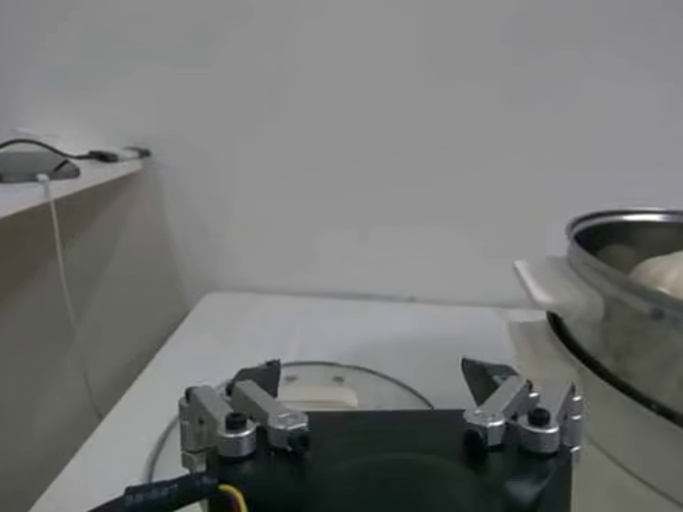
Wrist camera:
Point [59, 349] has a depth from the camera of 818 millimeters.
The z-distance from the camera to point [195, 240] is 731 millimeters.
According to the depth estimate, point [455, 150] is 656 millimeters from the camera.
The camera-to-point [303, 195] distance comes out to 695 millimeters.
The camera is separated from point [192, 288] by 758 millimeters.
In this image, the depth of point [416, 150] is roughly 661 millimeters.
